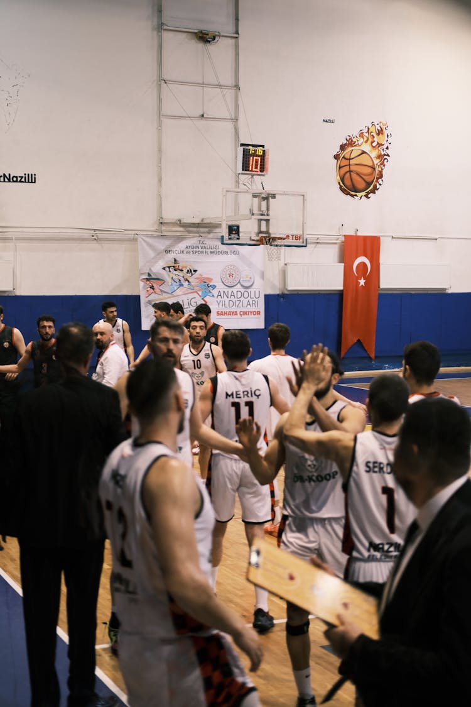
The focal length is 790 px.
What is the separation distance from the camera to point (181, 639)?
2.68m

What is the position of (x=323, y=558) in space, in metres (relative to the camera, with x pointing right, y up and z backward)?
(0.50, -1.16, -4.50)

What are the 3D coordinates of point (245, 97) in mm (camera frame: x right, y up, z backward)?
(242, 5973, -18516)

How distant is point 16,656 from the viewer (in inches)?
207

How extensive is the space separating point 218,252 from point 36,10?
20.7ft

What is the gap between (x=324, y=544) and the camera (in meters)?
4.51

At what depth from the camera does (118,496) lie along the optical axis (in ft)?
9.06

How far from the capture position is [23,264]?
16438mm

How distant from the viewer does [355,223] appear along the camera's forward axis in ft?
65.6

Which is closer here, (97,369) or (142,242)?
(97,369)

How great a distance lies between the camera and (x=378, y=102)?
2017 centimetres

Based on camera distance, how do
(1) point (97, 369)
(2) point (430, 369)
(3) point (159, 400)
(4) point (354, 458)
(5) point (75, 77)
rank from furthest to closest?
(5) point (75, 77) → (1) point (97, 369) → (2) point (430, 369) → (4) point (354, 458) → (3) point (159, 400)

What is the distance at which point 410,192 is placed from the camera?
20.6 m

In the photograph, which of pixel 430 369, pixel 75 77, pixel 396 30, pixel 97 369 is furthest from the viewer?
pixel 396 30

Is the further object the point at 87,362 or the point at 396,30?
the point at 396,30

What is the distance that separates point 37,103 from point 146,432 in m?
15.2

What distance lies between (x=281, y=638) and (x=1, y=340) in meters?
5.55

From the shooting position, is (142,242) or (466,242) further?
(466,242)

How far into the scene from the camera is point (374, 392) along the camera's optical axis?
3.95 metres

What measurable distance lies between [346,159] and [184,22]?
16.7 feet

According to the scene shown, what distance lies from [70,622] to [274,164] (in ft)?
52.4

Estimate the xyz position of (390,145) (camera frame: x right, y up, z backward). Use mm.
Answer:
(3965, 5324, -20344)

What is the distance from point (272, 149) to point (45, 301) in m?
6.55
